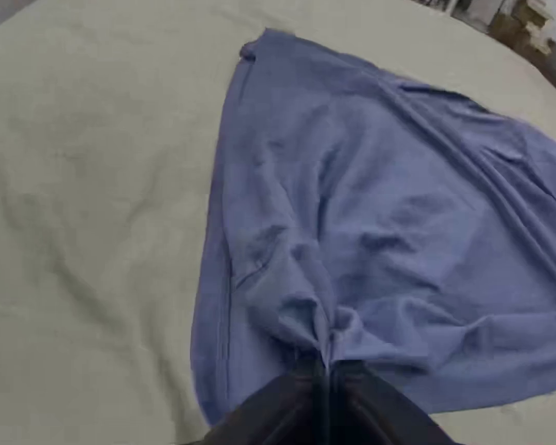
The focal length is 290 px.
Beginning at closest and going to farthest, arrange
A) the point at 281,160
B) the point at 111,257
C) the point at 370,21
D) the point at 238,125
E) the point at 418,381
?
1. the point at 418,381
2. the point at 111,257
3. the point at 281,160
4. the point at 238,125
5. the point at 370,21

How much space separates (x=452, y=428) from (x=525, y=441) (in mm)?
107

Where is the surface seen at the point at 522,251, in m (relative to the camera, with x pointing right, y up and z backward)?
(0.263, -0.031, -0.242)

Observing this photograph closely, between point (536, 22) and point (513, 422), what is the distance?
21.497ft

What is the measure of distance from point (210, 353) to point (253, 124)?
0.668 feet

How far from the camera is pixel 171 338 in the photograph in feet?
0.565

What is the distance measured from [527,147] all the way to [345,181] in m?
0.366

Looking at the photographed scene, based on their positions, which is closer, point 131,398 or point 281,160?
point 131,398

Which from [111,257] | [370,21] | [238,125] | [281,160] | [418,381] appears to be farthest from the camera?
[370,21]

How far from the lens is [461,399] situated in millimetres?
142

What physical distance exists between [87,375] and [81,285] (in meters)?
0.061

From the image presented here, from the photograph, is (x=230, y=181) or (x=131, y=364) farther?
(x=230, y=181)

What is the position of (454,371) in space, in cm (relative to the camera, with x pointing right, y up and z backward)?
(11.1, -9.8, -15.1)

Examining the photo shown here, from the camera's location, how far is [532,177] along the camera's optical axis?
30.8cm

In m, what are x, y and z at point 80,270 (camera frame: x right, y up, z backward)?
(-0.143, -0.033, -0.183)

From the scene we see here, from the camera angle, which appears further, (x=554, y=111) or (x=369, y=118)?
(x=554, y=111)

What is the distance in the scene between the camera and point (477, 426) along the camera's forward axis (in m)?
0.154

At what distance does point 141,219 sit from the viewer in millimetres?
210

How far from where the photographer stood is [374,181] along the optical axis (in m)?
0.214

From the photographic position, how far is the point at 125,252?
0.195 meters

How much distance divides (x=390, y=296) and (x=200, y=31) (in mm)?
436

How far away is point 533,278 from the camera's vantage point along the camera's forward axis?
0.228 m

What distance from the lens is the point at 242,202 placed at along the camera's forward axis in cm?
22.9
